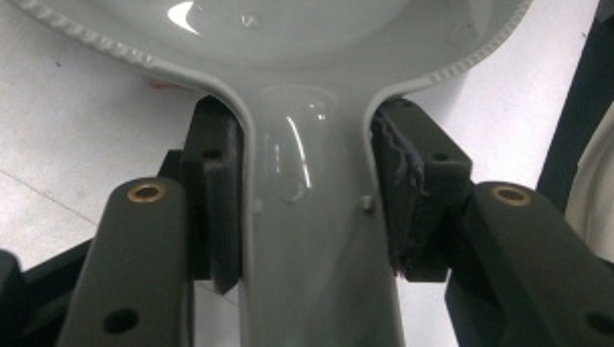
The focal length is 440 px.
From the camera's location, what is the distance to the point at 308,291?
0.083 m

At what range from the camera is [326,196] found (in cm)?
9.0

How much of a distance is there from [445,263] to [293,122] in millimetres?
42

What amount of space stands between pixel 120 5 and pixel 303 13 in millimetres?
49

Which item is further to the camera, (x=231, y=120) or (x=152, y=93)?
(x=152, y=93)

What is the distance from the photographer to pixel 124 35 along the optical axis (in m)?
0.088

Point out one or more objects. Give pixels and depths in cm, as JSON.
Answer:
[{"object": "bowl", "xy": [322, 9], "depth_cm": 12.4}]

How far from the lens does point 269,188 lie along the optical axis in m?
0.089

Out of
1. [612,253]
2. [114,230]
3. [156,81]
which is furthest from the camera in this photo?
[612,253]

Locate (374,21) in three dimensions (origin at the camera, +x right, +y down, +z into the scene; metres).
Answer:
(0.019, -0.044, 0.128)

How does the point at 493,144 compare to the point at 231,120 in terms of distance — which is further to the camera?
the point at 493,144

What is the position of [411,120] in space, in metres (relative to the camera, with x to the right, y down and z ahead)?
(0.021, -0.011, 0.093)

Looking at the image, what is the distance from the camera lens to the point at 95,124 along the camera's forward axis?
105 mm

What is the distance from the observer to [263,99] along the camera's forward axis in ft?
0.319

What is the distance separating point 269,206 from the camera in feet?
0.288

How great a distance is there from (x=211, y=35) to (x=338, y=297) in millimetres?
72

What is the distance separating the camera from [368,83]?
0.104 meters
